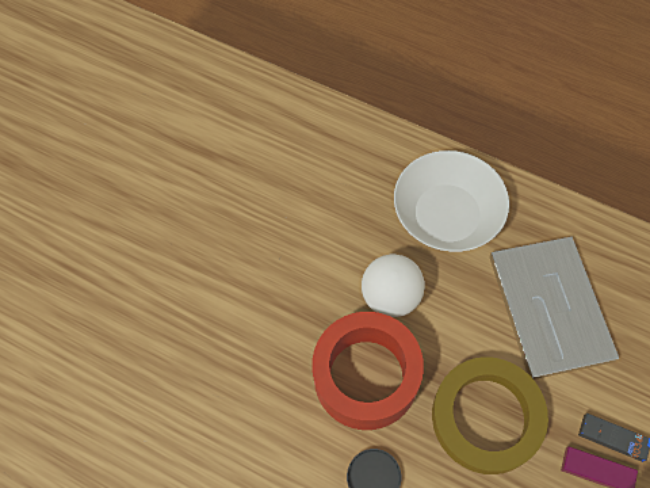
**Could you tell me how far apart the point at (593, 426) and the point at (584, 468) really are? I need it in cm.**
4.3

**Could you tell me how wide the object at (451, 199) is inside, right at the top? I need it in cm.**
12.5

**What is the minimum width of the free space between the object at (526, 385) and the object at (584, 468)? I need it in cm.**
2.6

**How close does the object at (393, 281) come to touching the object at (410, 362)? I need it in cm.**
0.5

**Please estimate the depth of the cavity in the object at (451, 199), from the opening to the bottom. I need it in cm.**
3.2

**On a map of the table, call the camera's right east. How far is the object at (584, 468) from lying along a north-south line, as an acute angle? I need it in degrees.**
66

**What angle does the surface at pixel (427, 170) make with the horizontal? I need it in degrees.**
51

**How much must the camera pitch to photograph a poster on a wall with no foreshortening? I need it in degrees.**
64

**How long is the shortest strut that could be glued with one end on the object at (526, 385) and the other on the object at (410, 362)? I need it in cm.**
1.9

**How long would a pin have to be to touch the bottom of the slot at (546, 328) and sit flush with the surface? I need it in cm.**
0.6

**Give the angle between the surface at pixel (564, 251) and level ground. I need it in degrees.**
0

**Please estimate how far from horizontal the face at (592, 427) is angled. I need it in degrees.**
2

